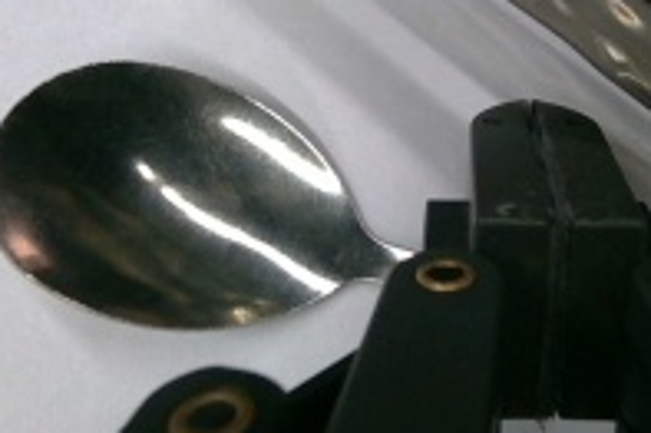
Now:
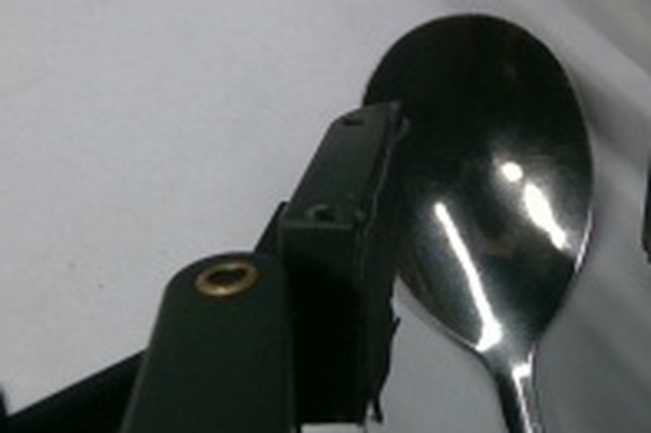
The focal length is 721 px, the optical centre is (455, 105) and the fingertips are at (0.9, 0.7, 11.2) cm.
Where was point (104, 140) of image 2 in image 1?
out of view
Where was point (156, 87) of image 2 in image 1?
out of view
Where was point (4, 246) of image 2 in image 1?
out of view
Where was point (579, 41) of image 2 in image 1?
[348, 4]
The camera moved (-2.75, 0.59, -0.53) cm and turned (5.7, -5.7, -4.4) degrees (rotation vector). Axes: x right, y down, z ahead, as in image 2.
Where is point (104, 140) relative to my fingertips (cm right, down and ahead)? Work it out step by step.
Match in image 1: out of view, so can't triangulate
Depth: about 12.7 cm
Right of the camera = (x - centre x) * depth / focal length = (104 - 455) * 12.7 / 721 = -6.2 cm
Down from the camera = (y - centre y) * depth / focal length = (140 - 105) * 12.7 / 721 = 0.6 cm
From the fingertips = (right, down, depth) - fingertips = (-6.2, 0.6, 12.7) - (0.9, 0.7, 11.2) = (-7.1, -0.1, 1.5) cm
Is that point where the fingertips would close? no
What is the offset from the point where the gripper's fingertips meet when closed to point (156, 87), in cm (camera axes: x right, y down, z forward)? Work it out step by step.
Match in image 1: out of view, so can't triangulate
Depth: about 13.1 cm
Right of the camera = (x - centre x) * depth / focal length = (156 - 455) * 13.1 / 721 = -5.4 cm
Down from the camera = (y - centre y) * depth / focal length = (87 - 105) * 13.1 / 721 = -0.3 cm
From the fingertips = (right, down, depth) - fingertips = (-5.4, -0.3, 13.1) - (0.9, 0.7, 11.2) = (-6.3, -1.0, 1.9) cm
Is that point where the fingertips would close? no
